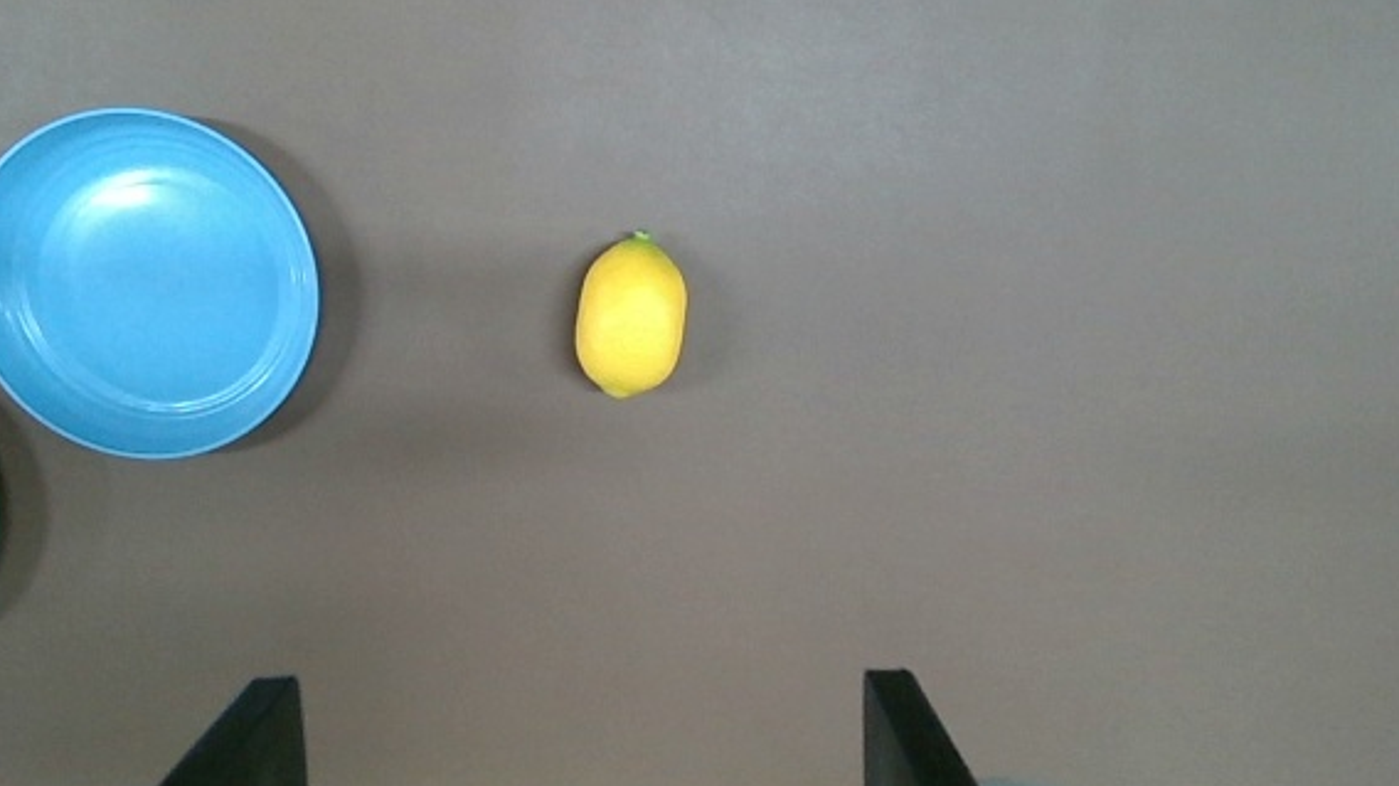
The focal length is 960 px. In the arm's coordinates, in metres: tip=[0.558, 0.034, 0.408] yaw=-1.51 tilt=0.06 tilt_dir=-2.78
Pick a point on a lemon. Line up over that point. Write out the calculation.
Lemon: at (631, 314)
Spot straight below the gripper: (610, 338)
Gap right in the image ≈ 0.012 m
Gap up in the image ≈ 0.013 m
Image right, in the arm's axes = (cos(yaw), sin(yaw)) = (cos(-1.51), sin(-1.51)) = (0.061, -0.998)
Image up, in the arm's axes = (-sin(yaw), cos(yaw)) = (0.998, 0.061)
Move = gap right × image right + gap up × image up = 0.012 × (0.061, -0.998) + 0.013 × (0.998, 0.061) = (0.014, -0.011) m
Goal = tip + move = (0.558, 0.034) + (0.014, -0.011) = (0.572, 0.023) m
Length of the move = √(0.014² + (-0.011)²) = 0.018 m
Lined up to begin with (within 0.02 m)? 0.018 < 0.02, so yes
